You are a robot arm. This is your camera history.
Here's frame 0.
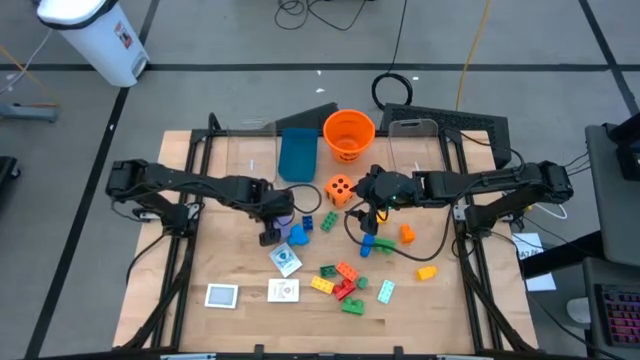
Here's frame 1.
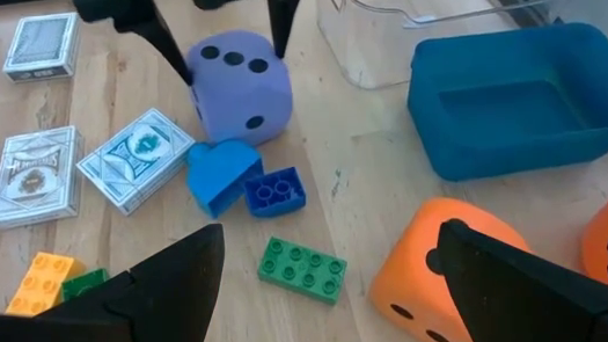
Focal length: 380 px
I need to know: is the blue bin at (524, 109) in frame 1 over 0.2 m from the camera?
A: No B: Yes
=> B: Yes
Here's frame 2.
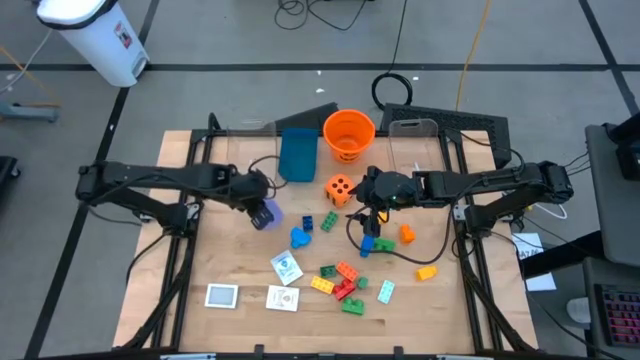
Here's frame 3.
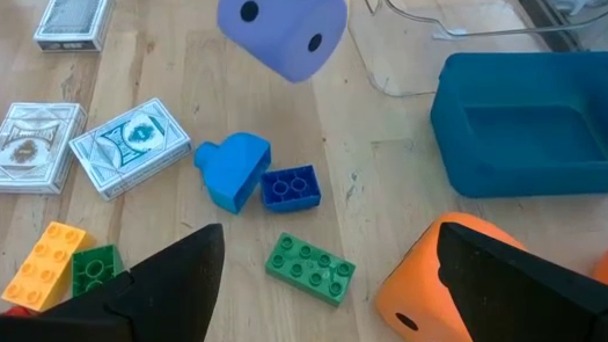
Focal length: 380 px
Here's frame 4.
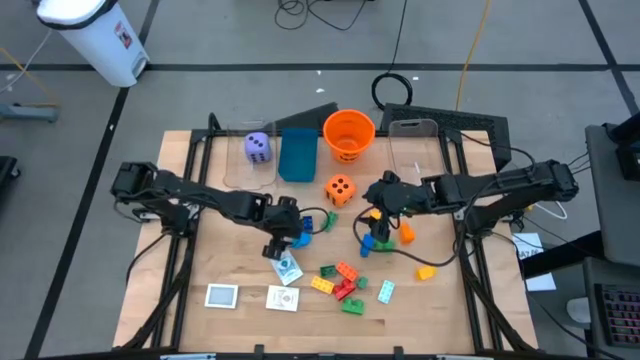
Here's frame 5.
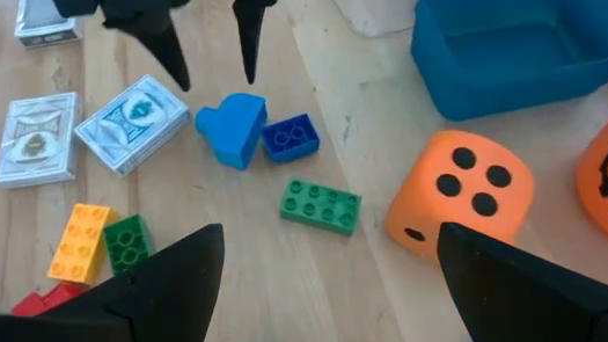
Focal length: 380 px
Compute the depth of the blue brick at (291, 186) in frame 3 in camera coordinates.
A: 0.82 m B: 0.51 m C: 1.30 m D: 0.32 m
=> D: 0.32 m
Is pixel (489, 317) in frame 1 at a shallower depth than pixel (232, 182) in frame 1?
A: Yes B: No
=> A: Yes
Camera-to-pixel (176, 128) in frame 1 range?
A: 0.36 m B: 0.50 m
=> A: 0.36 m
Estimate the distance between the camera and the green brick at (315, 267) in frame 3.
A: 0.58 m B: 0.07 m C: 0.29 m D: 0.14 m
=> C: 0.29 m
